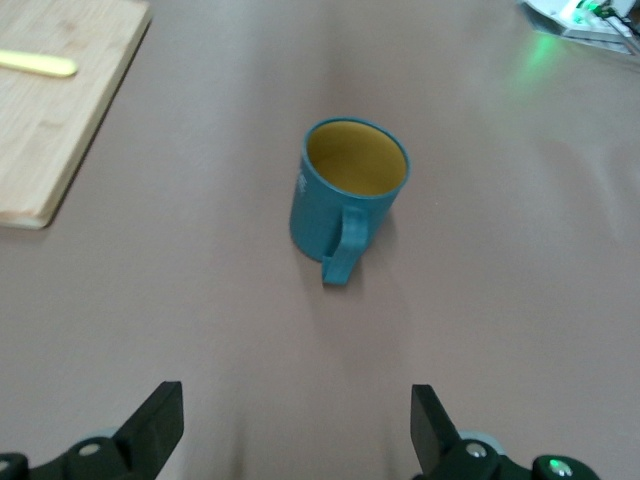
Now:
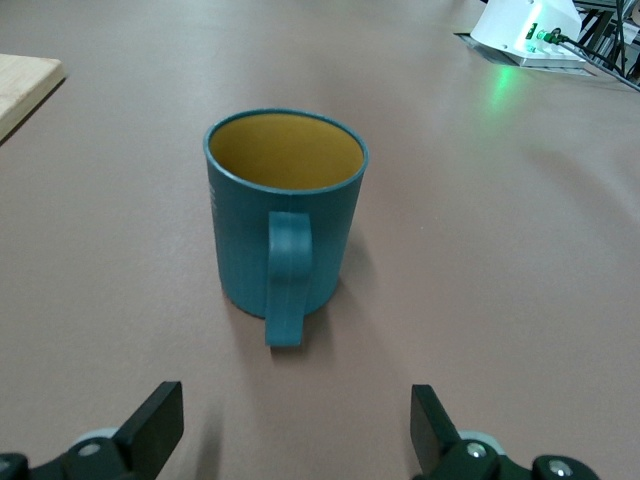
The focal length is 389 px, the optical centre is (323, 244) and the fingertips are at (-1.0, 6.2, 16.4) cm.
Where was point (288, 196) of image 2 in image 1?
[357, 199]
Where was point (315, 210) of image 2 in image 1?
[371, 207]
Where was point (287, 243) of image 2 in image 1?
[353, 228]
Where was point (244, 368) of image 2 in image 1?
[305, 294]
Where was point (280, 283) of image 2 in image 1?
[343, 251]
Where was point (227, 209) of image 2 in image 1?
[312, 195]
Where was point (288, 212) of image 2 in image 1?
[355, 207]
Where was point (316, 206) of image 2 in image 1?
[373, 205]
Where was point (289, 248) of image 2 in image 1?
[354, 232]
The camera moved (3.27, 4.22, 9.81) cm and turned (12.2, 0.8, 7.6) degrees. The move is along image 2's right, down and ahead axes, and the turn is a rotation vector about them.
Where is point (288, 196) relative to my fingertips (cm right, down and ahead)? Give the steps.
In image 1: (357, 199)
Lens distortion: small
Without the rotation = (357, 199) rotated by (-12.2, -0.8, -7.6) degrees = (351, 278)
Disparity in y = 278 - 196 = 82 px
Pixels from centre = 278 - 244 = 34 px
Depth = (focal length * move down - pixels from centre * move ahead) / disparity = (389 * 4.22 - 34 * 9.81) / 82 = (1641.58 - 333.54) / 82 = 1308.04 / 82 = 16.0 cm
Right of the camera = (x - centre x) * depth / focal length = (288 - 323) * 16.0 / 389 = -1.4 cm
Down from the camera = (y - centre y) * depth / focal length = (196 - 244) * 16.0 / 389 = -2.0 cm
Offset = (right, down, depth) - fingertips = (-1.4, -2.0, 16.0) - (-1.0, 6.2, 16.4) = (-0.4, -8.2, -0.4) cm
If I closed now, would that point be between the fingertips? no
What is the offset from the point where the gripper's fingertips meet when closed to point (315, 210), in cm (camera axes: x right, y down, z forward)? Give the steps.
In image 1: (371, 207)
Lens distortion: small
Without the rotation = (371, 207) rotated by (-12.2, -0.8, -7.6) degrees = (366, 284)
Disparity in y = 284 - 210 = 74 px
Pixels from centre = 284 - 244 = 40 px
Depth = (focal length * move down - pixels from centre * move ahead) / disparity = (389 * 4.22 - 40 * 9.81) / 74 = (1641.58 - 392.4) / 74 = 1249.18 / 74 = 16.9 cm
Right of the camera = (x - centre x) * depth / focal length = (315 - 323) * 16.9 / 389 = -0.3 cm
Down from the camera = (y - centre y) * depth / focal length = (210 - 244) * 16.9 / 389 = -1.5 cm
Offset = (right, down, depth) - fingertips = (-0.3, -1.5, 16.9) - (-1.0, 6.2, 16.4) = (0.7, -7.7, 0.5) cm
If I closed now, would that point be between the fingertips? no
